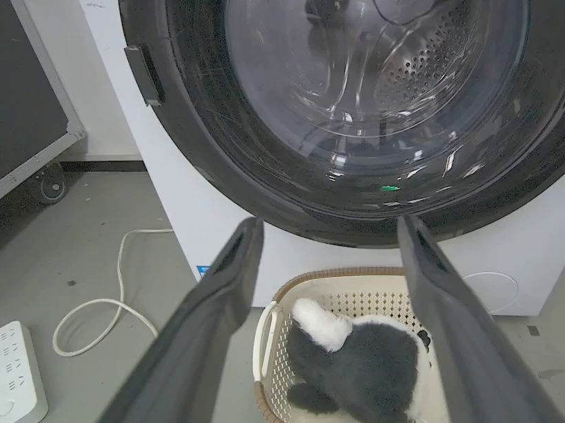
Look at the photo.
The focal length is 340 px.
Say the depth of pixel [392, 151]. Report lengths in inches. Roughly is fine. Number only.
17
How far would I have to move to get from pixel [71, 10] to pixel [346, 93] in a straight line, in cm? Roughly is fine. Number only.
91
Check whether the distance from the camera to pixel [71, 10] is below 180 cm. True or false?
true
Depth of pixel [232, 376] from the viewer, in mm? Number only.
590
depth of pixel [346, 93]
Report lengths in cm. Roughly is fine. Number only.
41
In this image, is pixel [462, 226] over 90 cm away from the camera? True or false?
false
